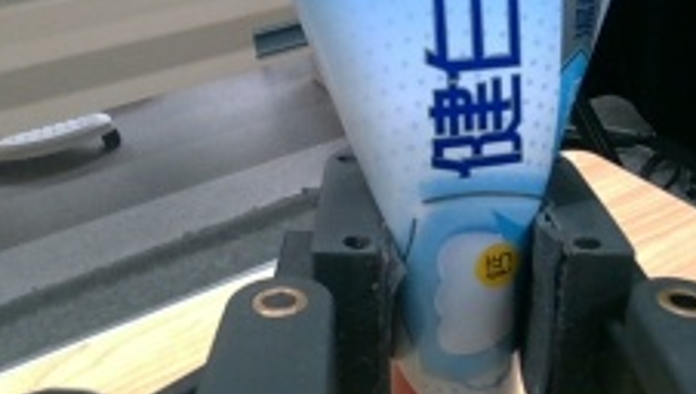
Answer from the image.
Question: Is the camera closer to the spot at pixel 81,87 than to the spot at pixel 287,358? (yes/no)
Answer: no

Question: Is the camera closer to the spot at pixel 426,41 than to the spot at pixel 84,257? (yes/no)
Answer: yes

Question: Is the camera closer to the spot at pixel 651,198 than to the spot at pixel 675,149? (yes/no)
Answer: yes

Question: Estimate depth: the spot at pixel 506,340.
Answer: About 0.091 m from the camera.

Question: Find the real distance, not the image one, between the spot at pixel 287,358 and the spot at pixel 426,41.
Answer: It's about 0.039 m.

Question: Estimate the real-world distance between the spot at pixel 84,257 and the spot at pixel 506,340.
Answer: 1.587 m

